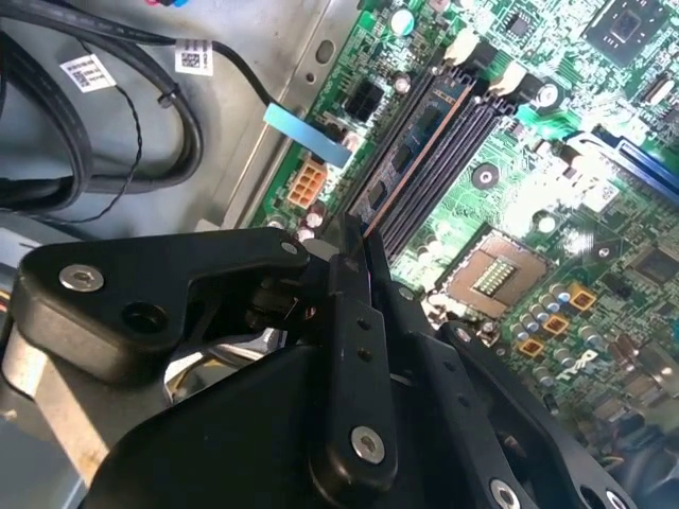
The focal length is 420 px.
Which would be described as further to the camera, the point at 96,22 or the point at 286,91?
the point at 286,91

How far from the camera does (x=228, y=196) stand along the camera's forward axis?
204mm

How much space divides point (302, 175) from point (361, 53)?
0.172ft

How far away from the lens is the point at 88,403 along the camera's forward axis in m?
0.06

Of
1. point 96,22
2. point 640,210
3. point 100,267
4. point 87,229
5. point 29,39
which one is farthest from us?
point 87,229

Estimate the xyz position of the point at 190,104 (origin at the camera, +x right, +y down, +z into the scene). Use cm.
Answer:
(-6.5, -6.6, 18.3)

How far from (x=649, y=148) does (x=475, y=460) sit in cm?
17.6

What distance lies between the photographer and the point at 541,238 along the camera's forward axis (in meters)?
0.20

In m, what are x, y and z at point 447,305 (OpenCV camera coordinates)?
(0.056, 0.027, 0.219)

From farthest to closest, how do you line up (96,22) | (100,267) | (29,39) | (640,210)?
1. (640,210)
2. (29,39)
3. (96,22)
4. (100,267)

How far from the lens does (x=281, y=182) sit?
7.37 inches

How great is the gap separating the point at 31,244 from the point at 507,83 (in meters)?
0.18

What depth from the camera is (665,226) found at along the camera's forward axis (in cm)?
19.7

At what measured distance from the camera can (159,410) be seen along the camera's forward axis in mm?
67

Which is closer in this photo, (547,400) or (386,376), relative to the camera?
(386,376)

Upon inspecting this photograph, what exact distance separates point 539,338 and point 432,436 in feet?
0.59

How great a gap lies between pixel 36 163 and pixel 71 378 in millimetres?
175

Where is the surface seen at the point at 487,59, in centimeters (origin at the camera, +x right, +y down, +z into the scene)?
(5.2, -6.8, 14.6)

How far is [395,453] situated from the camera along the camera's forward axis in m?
0.06

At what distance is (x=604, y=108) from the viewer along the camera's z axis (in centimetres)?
17.0

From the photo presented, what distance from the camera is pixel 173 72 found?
0.575ft

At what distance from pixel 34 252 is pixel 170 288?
22 mm
